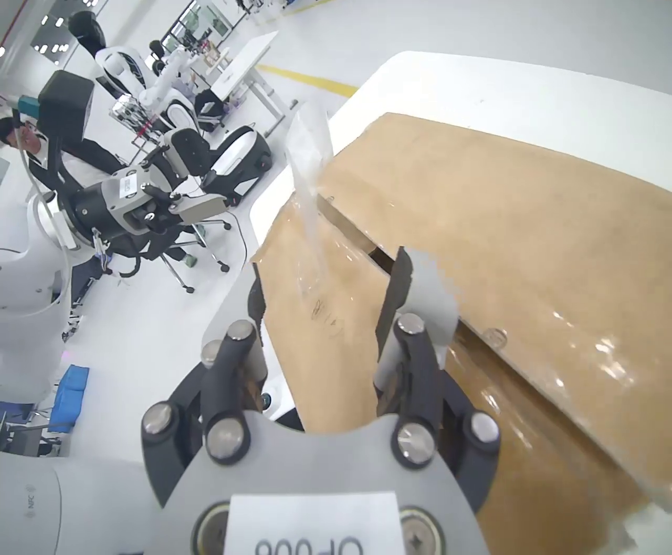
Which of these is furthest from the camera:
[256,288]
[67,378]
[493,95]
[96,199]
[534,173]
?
[67,378]

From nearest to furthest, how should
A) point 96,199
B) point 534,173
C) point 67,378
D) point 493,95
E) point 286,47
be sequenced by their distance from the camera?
point 534,173 < point 96,199 < point 493,95 < point 67,378 < point 286,47

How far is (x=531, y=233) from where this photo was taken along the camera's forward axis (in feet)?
0.423

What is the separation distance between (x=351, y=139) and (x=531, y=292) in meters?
0.555

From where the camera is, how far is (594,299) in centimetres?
10.3

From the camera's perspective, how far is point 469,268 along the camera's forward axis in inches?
5.36

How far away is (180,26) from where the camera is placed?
4.375m

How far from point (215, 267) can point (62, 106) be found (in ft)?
6.498

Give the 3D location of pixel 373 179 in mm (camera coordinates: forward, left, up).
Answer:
(208, -35, 69)

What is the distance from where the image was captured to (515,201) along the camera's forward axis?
0.142 m

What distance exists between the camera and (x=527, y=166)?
144 millimetres

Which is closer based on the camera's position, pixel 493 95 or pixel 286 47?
pixel 493 95

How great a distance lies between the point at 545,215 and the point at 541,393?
9.0cm

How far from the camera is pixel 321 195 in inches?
9.23

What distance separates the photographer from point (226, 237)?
2.138 m

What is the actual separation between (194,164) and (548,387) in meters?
0.386

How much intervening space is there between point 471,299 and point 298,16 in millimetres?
5592

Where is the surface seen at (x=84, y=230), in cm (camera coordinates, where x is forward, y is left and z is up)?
(24.5, 25.1, 3.3)

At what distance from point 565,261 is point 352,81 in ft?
7.747

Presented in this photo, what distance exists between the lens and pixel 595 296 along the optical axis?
103 mm

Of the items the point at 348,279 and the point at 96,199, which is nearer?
the point at 348,279

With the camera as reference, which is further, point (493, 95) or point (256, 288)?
point (493, 95)

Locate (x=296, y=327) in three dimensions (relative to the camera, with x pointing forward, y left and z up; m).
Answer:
(0.202, 0.027, -0.051)
